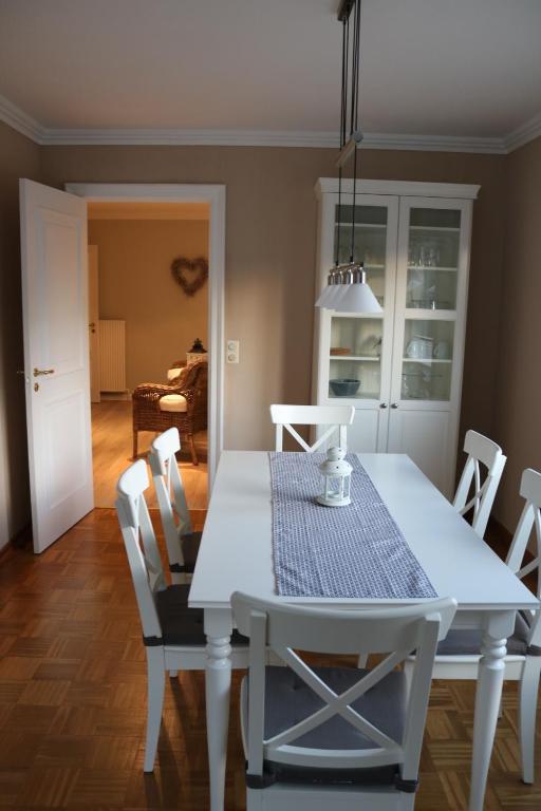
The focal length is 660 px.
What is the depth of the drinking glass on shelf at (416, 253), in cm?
393.9
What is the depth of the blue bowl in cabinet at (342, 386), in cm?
401.6
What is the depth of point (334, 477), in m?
2.355
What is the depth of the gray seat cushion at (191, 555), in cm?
260.5
